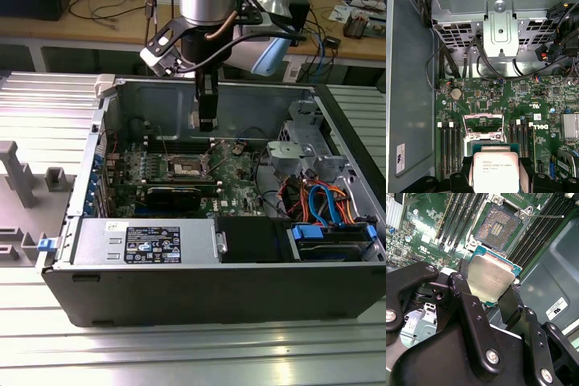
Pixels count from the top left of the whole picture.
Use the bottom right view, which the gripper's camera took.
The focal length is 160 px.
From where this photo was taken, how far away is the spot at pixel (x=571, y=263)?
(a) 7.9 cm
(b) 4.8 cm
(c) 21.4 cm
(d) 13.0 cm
c
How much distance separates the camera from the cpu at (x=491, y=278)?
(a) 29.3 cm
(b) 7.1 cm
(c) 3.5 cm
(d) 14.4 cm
d
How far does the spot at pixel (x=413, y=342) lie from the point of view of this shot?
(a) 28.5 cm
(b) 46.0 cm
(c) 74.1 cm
a
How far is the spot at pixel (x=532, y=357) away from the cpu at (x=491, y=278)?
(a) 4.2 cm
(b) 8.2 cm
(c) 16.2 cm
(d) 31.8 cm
b
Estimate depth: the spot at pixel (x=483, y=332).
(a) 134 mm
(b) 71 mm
b
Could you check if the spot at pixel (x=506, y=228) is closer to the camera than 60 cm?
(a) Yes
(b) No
a
